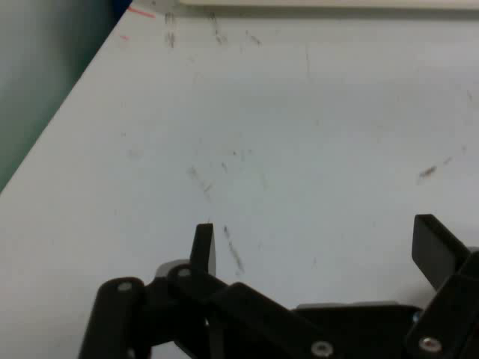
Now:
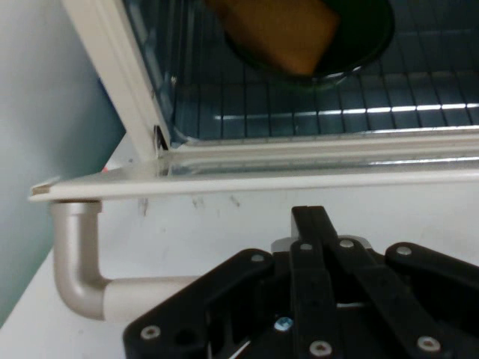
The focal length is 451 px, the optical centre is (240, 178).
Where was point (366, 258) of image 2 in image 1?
on the gripper
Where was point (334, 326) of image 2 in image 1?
on the gripper
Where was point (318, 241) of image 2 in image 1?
on the gripper
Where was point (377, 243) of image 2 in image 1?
[382, 67]
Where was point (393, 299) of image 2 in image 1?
on the gripper
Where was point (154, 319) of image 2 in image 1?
on the gripper
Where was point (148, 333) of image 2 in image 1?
on the gripper
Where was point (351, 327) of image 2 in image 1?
on the gripper
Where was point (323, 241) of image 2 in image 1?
on the gripper
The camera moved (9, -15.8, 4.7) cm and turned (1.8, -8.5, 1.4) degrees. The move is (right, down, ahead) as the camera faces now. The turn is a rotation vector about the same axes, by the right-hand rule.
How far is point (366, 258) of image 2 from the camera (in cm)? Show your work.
Match in image 1: it moves with the camera, so can't triangulate
Estimated depth ≈ 13.9 cm
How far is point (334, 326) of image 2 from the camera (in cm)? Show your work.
Match in image 1: it moves with the camera, so can't triangulate
Estimated depth ≈ 10.0 cm
